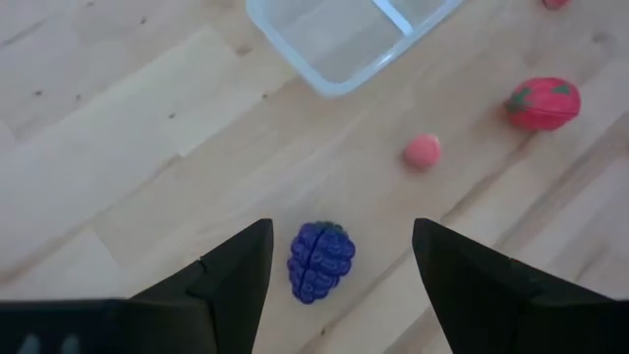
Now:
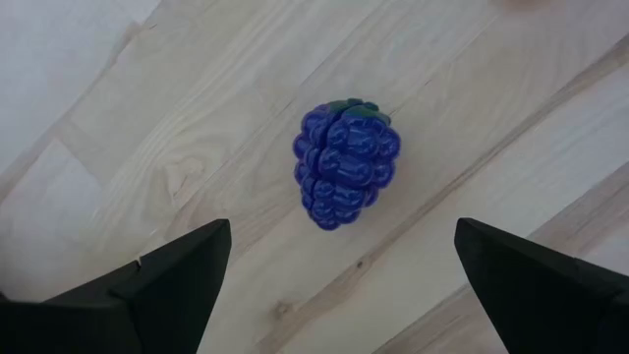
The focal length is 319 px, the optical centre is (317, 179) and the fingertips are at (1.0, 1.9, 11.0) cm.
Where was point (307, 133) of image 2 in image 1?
[303, 240]
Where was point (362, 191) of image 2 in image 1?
[332, 277]
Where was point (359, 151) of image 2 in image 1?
[333, 253]
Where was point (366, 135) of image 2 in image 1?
[338, 243]
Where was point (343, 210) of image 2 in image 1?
[320, 290]
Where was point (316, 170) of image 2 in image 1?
[308, 263]
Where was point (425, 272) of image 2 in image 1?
[365, 338]
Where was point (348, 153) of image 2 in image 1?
[327, 254]
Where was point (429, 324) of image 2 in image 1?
out of view
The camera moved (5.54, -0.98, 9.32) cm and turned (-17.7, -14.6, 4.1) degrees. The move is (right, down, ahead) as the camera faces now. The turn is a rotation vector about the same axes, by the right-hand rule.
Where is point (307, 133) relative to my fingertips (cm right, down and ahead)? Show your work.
In image 1: (303, 240)
Lens distortion: small
Corrected for the turn = (303, 240) rotated by (17.7, 14.6, -4.1) degrees = (387, 138)
Disparity in x = 387 − 307 = 80 px
Pixels from centre = 387 − 317 = 70 px
Depth = (focal length × move right − pixels from centre × move ahead) ÷ disparity = (319 × 5.54 − 70 × 9.32) ÷ 80 = (1767.26 − 652.4) ÷ 80 = 1114.86 ÷ 80 = 13.9 cm
Right of the camera = (x − centre x) × depth ÷ focal length = (307 − 317) × 13.9 ÷ 319 = -0.4 cm
Down from the camera = (y − centre y) × depth ÷ focal length = (133 − 179) × 13.9 ÷ 319 = -2.0 cm
From the fingertips = (right, down, depth) − fingertips = (-0.4, -2.0, 13.9) − (1.0, 1.9, 11.0) = (-1.4, -3.9, 2.9) cm
Is that point where the fingertips would close? no
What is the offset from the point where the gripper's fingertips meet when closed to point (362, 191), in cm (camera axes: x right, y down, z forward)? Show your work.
In image 1: (332, 277)
Lens distortion: small
Corrected for the turn = (332, 277) rotated by (17.7, 14.6, -4.1) degrees = (418, 173)
Disparity in x = 418 − 362 = 56 px
Pixels from centre = 418 − 317 = 101 px
Depth = (focal length × move right − pixels from centre × move ahead) ÷ disparity = (319 × 5.54 − 101 × 9.32) ÷ 56 = (1767.26 − 941.32) ÷ 56 = 825.94 ÷ 56 = 14.7 cm
Right of the camera = (x − centre x) × depth ÷ focal length = (362 − 317) × 14.7 ÷ 319 = 2.1 cm
Down from the camera = (y − centre y) × depth ÷ focal length = (191 − 179) × 14.7 ÷ 319 = 0.6 cm
From the fingertips = (right, down, depth) − fingertips = (2.1, 0.6, 14.7) − (1.0, 1.9, 11.0) = (1.1, -1.3, 3.7) cm
Is that point where the fingertips would close? no
